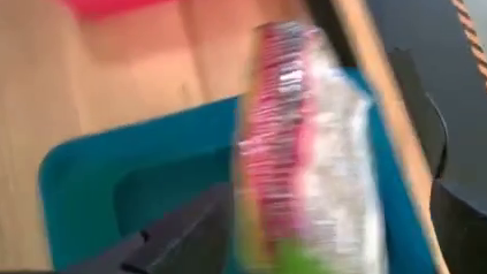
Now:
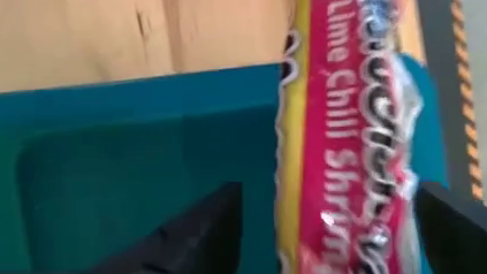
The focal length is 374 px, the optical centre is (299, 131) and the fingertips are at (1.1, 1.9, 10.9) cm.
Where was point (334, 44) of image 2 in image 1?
[270, 61]
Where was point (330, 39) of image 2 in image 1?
[268, 59]
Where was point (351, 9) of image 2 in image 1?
[279, 40]
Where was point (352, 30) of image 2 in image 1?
[281, 51]
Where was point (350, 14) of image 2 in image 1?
[278, 42]
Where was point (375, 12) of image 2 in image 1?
[296, 38]
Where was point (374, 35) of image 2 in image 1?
[296, 51]
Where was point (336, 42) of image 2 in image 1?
[271, 59]
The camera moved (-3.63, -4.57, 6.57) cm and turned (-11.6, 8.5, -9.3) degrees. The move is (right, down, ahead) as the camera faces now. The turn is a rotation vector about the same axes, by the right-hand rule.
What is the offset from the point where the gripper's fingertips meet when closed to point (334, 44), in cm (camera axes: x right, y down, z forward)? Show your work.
Same point in image 1: (270, 61)
Lens distortion: small
With the camera's turn undone = (270, 61) rotated by (11.6, -8.5, 9.3) degrees = (229, -33)
Shift in x = 229 - 334 = -105 px
Pixels from centre = 229 - 299 = -70 px
Depth = (focal length * move right - pixels from centre * move ahead) / shift = (374 * (-3.63) - (-70) * 6.57) / (-105) = (-1357.62 - (-459.9)) / (-105) = -897.72 / (-105) = 8.5 cm
Right of the camera = (x - centre x) * depth / focal length = (334 - 299) * 8.5 / 374 = 0.8 cm
Down from the camera = (y - centre y) * depth / focal length = (44 - 131) * 8.5 / 374 = -2.0 cm
Offset = (right, down, depth) - fingertips = (0.8, -2.0, 8.5) - (1.1, 1.9, 10.9) = (-0.3, -3.9, -2.4) cm
Between the fingers? no
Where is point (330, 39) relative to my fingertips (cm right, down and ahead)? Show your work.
Same point in image 1: (268, 59)
Lens distortion: small
With the camera's turn undone = (268, 59) rotated by (11.6, -8.5, 9.3) degrees = (227, -36)
Shift in x = 227 - 330 = -103 px
Pixels from centre = 227 - 299 = -72 px
Depth = (focal length * move right - pixels from centre * move ahead) / shift = (374 * (-3.63) - (-72) * 6.57) / (-103) = (-1357.62 - (-473.04)) / (-103) = -884.58 / (-103) = 8.6 cm
Right of the camera = (x - centre x) * depth / focal length = (330 - 299) * 8.6 / 374 = 0.7 cm
Down from the camera = (y - centre y) * depth / focal length = (39 - 131) * 8.6 / 374 = -2.1 cm
Offset = (right, down, depth) - fingertips = (0.7, -2.1, 8.6) - (1.1, 1.9, 10.9) = (-0.4, -4.0, -2.3) cm
Between the fingers? no
